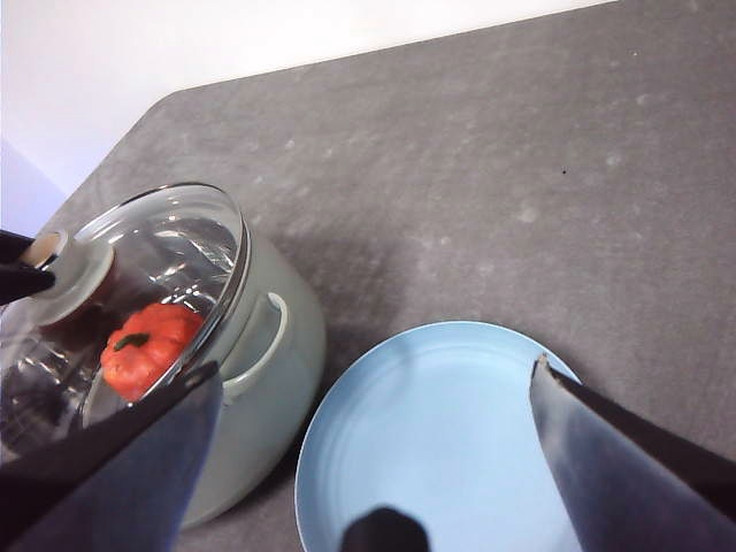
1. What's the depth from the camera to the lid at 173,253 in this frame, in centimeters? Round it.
approximately 46 cm
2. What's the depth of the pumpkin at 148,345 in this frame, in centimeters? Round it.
approximately 37 cm
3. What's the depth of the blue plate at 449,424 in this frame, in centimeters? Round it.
approximately 36 cm
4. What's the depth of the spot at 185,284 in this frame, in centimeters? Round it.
approximately 48 cm
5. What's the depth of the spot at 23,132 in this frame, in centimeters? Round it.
approximately 128 cm
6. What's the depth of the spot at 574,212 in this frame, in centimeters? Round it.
approximately 43 cm
